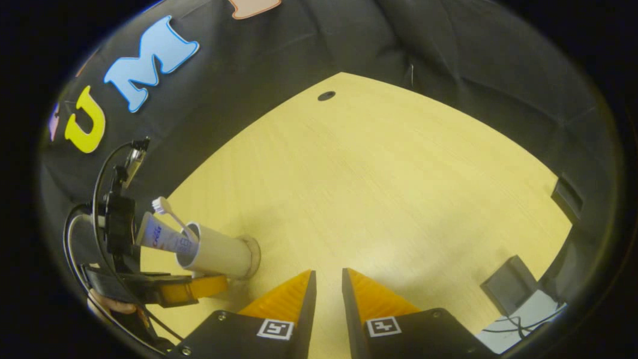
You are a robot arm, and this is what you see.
Q: What distance separates the spot at (302, 134) from the coaster near (255, 256)?
A: 31.3 cm.
Q: What distance separates the spot at (400, 112) from the spot at (185, 307)?
A: 65.7 cm.
Q: What distance separates the spot at (281, 93) from the spot at (409, 275)?
A: 66.7 cm.
Q: What distance separates the spot at (320, 206) from the spot at (216, 107)?
A: 52.9 cm.
Q: Now determine: the spot at (409, 275) or the spot at (320, 206), which is farther from the camera?
A: The spot at (320, 206).
Q: Find the distance between the spot at (400, 112) and the camera.
A: 36.1 cm.
Q: depth check: the coaster near (255, 256) vs the spot at (281, 93), which is farther
A: The spot at (281, 93).
Q: i need the depth for the spot at (302, 134)
A: 45.0 cm.
